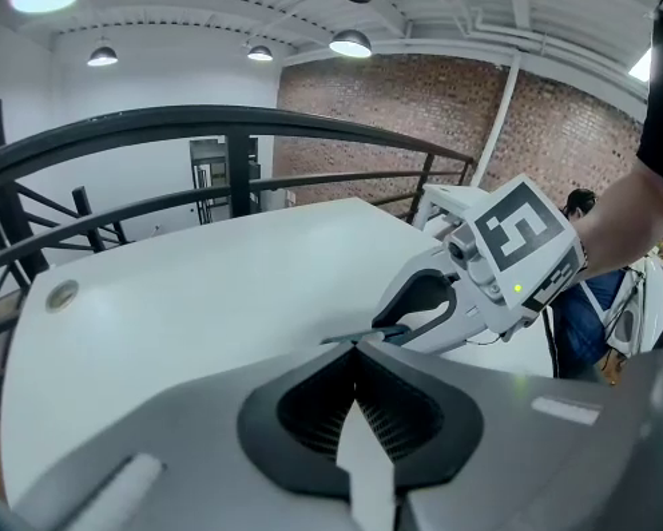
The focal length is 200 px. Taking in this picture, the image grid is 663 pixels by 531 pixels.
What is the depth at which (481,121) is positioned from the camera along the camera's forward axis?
1.936m

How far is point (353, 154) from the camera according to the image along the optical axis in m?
3.846

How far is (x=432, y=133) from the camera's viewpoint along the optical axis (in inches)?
99.86

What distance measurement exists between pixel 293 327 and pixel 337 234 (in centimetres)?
23.8

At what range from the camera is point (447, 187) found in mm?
1094

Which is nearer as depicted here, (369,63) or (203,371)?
(203,371)

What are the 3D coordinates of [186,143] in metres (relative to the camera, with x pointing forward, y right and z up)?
(4.184, -3.864, 3.036)

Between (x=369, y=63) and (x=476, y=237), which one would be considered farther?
(x=369, y=63)

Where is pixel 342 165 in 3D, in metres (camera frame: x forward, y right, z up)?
(4.164, 0.222, 2.232)

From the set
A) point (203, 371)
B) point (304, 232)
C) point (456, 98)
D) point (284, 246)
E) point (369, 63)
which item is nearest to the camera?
point (203, 371)

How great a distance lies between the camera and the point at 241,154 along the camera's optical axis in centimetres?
53.1

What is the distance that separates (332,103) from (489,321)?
16.698 ft

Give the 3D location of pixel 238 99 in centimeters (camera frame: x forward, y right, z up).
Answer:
(427.0, -266.0, 440.4)

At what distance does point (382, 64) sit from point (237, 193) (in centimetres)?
407.2

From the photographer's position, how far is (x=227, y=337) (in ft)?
0.704

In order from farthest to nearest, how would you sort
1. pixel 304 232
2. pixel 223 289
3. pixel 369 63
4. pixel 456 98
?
1. pixel 369 63
2. pixel 456 98
3. pixel 304 232
4. pixel 223 289

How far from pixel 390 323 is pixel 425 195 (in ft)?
3.464

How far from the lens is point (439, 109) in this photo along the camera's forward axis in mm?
2291

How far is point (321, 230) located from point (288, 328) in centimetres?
24.4

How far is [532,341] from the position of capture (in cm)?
23.3

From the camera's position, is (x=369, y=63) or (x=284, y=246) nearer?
(x=284, y=246)

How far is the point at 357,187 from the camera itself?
13.437ft

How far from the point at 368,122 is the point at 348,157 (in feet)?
2.853
